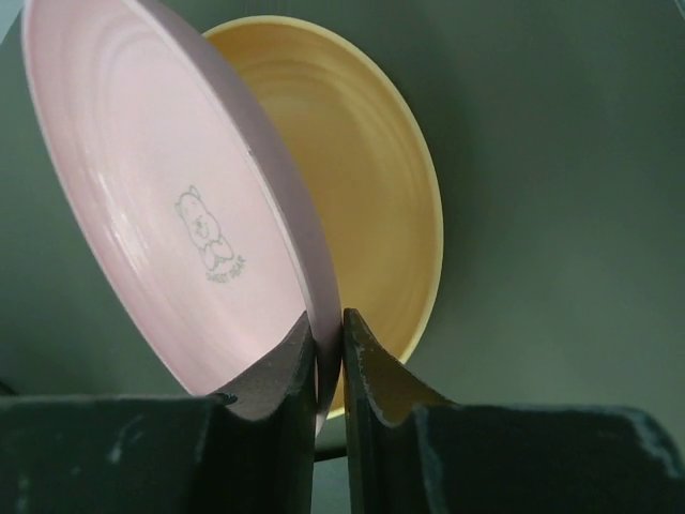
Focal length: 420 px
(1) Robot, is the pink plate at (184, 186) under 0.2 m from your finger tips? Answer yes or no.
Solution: Yes
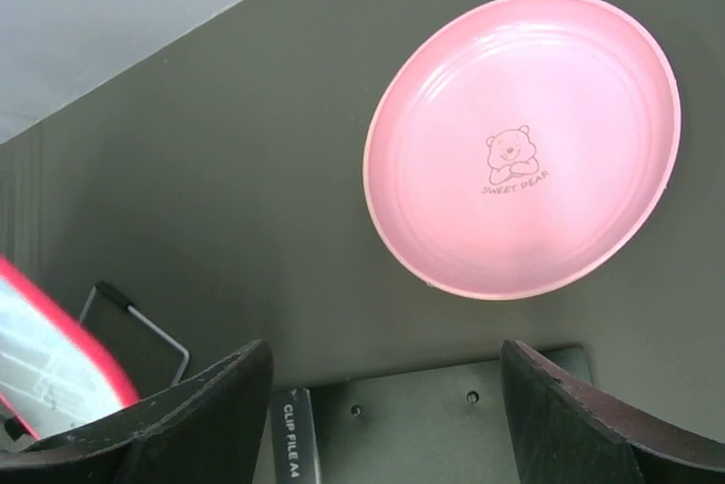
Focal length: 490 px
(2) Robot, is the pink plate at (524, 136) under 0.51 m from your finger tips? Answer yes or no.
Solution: Yes
